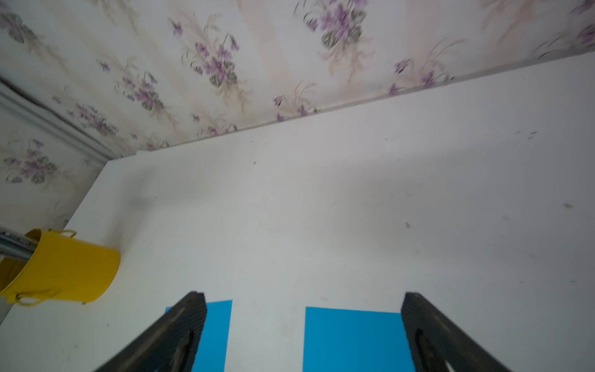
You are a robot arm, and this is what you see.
Input: To get the tool pointing straight at the blue square paper located at 352,340, which way do I go and by how much? In centimeters, please.
Output: 5.3 centimeters right, 14.1 centimeters down.
Input: Is the yellow pencil cup right of the gripper or left of it?
Output: Left.
Input: Give the along-axis distance from the fingertip plane to the blue square paper located at 352,340. In centimeters, please.
Output: 6.3 centimeters.
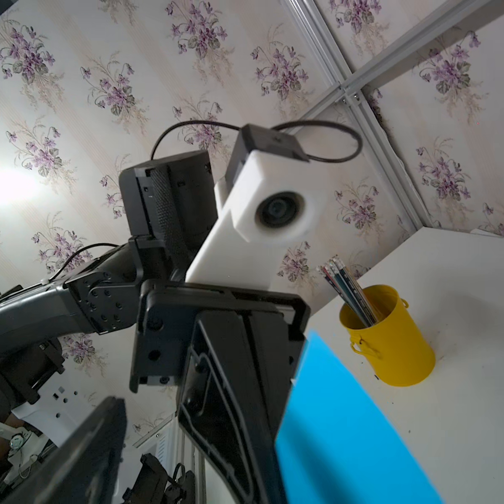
Input: Is the yellow pencil cup right of the gripper or left of it?
Output: Right.
Input: Give the along-axis distance from the fingertip plane to the yellow pencil cup. In centimeters, please.
Output: 24.7 centimeters.
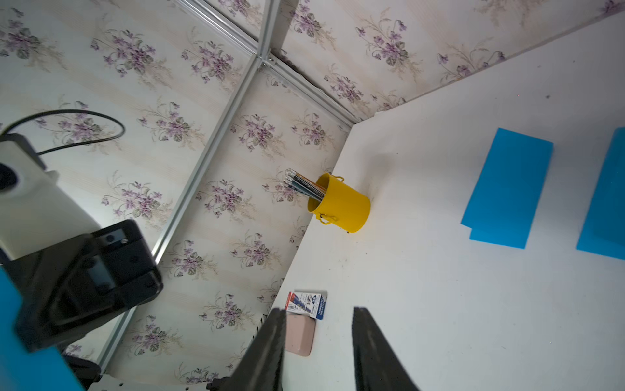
Input: Is the yellow pencil cup right of the gripper or left of it?
Output: Right.
Input: Give the along-axis distance from the fingertip plane to the yellow pencil cup. In centimeters, please.
Output: 35.0 centimeters.
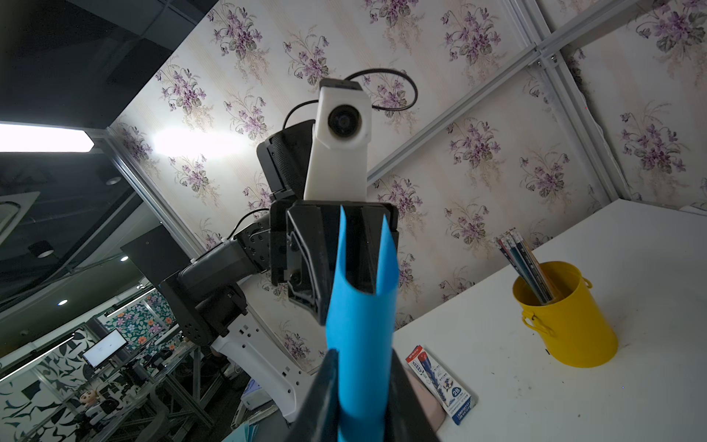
Input: Is the yellow pencil cup right of the gripper or left of it?
Output: Right.
Input: Give the along-axis distance from the fingertip plane to the yellow pencil cup. In centimeters, please.
Output: 18.9 centimeters.
